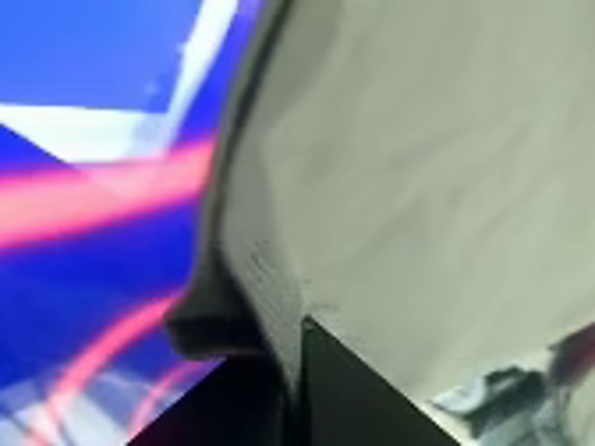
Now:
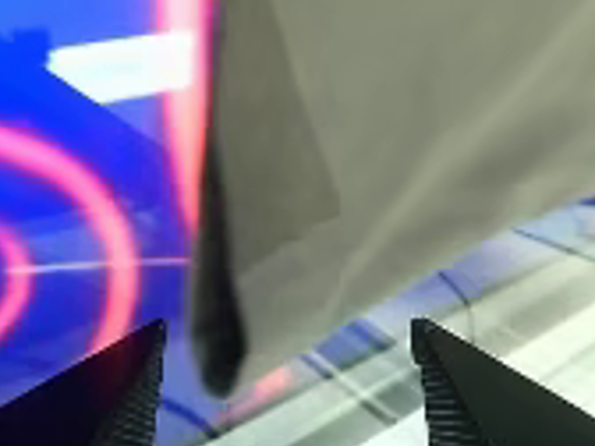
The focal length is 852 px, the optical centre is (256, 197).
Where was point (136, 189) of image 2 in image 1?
moved
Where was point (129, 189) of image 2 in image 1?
moved
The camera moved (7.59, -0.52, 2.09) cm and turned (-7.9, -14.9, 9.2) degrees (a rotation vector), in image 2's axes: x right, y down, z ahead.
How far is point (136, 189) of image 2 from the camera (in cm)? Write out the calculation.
In image 1: it moved, so can't triangulate
Estimated depth ≈ 17.0 cm
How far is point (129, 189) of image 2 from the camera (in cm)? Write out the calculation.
In image 1: it moved, so can't triangulate
Estimated depth ≈ 16.9 cm
